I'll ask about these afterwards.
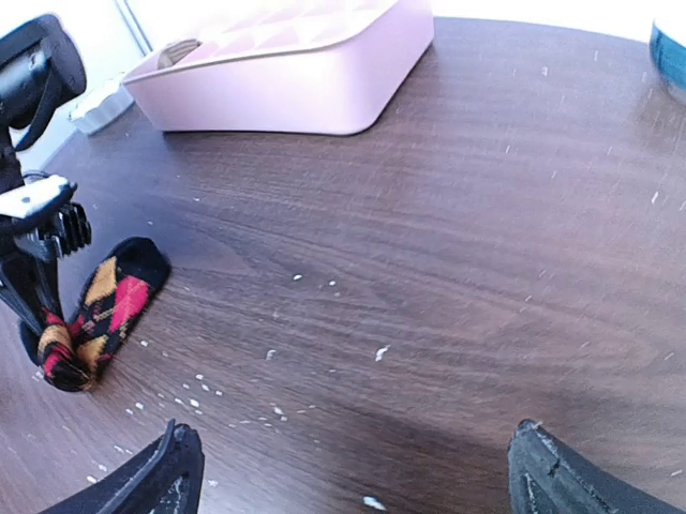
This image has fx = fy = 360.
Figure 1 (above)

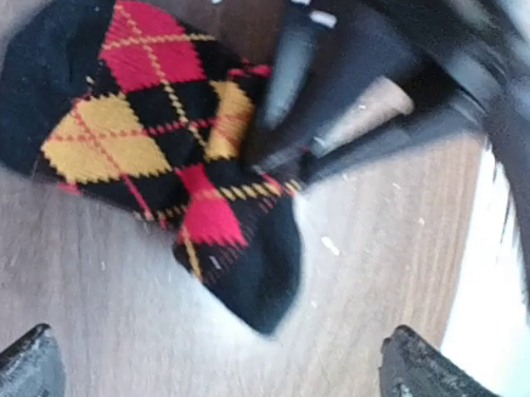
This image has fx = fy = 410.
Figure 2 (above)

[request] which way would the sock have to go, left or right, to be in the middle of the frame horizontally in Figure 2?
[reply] right
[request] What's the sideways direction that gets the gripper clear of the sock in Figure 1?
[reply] right
